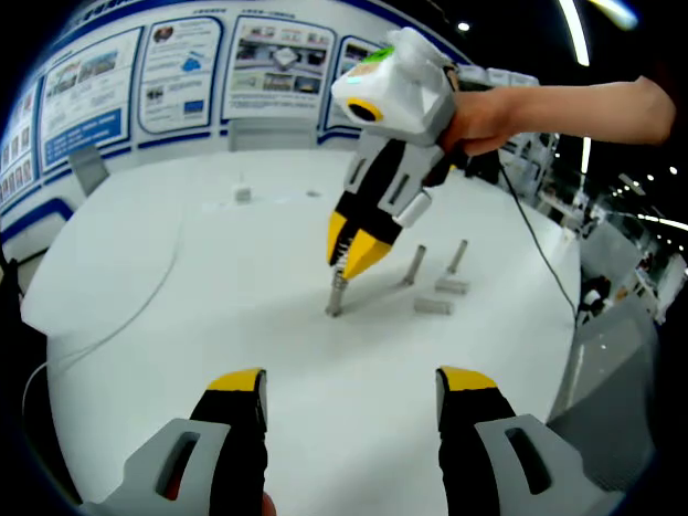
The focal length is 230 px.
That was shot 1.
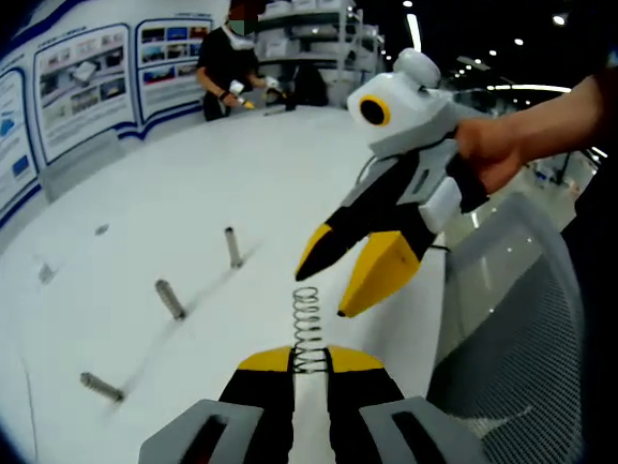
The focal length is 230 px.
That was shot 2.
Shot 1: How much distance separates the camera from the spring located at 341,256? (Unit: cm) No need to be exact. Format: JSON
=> {"estimate_cm": 21}
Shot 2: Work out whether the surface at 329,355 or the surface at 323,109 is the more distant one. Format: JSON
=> {"estimate": "surface at 323,109"}
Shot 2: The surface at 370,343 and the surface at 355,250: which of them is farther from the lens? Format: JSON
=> {"estimate": "surface at 355,250"}
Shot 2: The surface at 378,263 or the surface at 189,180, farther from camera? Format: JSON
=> {"estimate": "surface at 189,180"}
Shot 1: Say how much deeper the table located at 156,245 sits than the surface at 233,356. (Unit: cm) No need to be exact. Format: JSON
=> {"estimate_cm": 10}
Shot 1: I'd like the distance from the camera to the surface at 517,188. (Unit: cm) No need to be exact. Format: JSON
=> {"estimate_cm": 218}
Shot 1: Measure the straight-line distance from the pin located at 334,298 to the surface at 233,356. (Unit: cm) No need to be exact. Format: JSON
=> {"estimate_cm": 12}
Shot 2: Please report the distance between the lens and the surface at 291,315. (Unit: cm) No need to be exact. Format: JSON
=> {"estimate_cm": 23}
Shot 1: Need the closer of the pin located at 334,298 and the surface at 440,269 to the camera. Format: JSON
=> {"estimate": "pin located at 334,298"}
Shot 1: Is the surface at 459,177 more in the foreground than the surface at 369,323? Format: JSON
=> {"estimate": false}
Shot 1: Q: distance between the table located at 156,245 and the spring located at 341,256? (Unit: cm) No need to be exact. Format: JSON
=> {"estimate_cm": 30}
